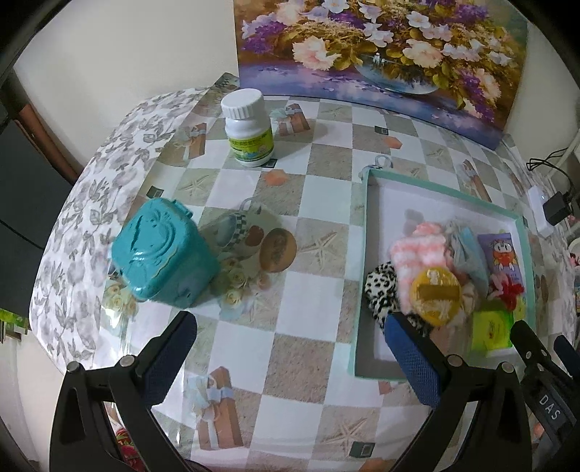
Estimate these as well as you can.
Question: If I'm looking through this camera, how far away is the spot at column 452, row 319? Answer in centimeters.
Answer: 15.0 cm

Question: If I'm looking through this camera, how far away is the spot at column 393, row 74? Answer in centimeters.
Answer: 27.7 cm

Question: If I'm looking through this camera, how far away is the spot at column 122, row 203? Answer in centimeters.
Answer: 28.9 cm

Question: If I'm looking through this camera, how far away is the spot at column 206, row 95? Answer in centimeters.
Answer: 35.5 cm

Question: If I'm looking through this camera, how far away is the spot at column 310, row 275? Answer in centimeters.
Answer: 23.0 cm

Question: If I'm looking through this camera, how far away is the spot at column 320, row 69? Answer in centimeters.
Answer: 30.6 cm

